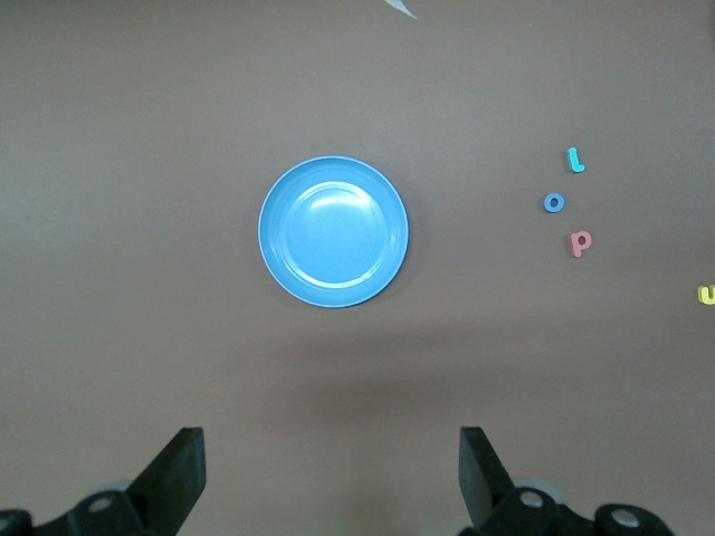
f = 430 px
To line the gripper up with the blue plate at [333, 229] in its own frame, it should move 3 centimeters left and 8 centimeters up.
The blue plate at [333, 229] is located 44 centimeters from the end effector's fingertips.
